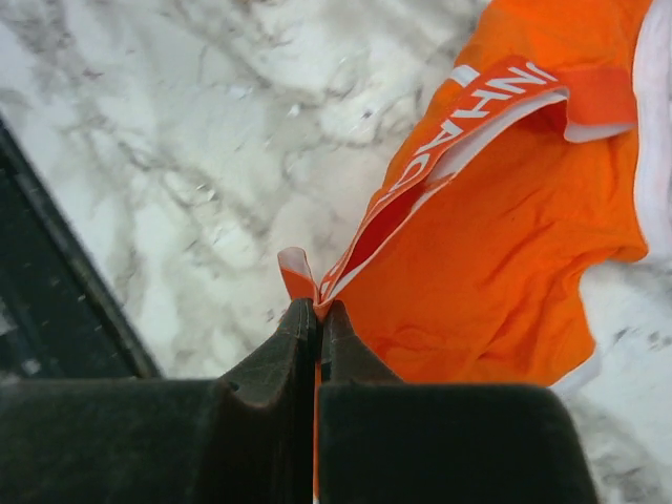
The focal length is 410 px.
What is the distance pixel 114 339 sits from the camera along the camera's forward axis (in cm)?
28.7

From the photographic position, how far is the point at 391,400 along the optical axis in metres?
0.032

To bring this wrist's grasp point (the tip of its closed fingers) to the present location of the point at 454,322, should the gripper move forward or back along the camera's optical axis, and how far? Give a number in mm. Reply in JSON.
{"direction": "forward", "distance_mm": 85}

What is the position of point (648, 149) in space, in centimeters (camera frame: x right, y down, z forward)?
(16.8, -5.7, 22.1)

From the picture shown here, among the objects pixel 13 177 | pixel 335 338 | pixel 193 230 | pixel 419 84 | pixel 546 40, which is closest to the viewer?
pixel 335 338

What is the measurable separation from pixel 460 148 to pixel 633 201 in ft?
0.452

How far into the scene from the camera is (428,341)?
23.2 centimetres

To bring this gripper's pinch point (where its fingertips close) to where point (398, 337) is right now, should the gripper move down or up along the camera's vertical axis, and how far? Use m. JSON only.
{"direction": "down", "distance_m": 0.028}

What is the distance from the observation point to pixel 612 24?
21.2 cm

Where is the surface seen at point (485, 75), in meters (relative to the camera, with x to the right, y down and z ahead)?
(0.060, -0.074, 0.168)

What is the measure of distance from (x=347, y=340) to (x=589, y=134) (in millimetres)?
183

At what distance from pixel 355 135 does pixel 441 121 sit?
10.3 cm

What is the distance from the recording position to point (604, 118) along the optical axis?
0.201m

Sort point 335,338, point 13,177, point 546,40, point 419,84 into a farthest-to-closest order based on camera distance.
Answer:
1. point 13,177
2. point 419,84
3. point 546,40
4. point 335,338

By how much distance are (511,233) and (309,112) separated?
144mm

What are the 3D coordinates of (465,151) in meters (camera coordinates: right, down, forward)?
(0.044, -0.036, 0.143)

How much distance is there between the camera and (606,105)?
0.201 meters

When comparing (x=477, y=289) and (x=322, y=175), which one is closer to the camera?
(x=477, y=289)

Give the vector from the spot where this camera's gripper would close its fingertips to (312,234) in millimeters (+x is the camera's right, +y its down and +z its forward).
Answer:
(-11, -32, 111)

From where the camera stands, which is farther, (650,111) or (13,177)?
(13,177)

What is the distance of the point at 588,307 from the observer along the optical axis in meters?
0.231

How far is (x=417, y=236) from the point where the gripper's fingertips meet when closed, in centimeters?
10.7

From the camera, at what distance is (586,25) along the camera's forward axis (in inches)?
8.36

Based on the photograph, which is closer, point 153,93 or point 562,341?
point 562,341

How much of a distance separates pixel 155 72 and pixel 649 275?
333 mm

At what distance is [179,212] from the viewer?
0.277 metres

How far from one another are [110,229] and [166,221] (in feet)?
0.143
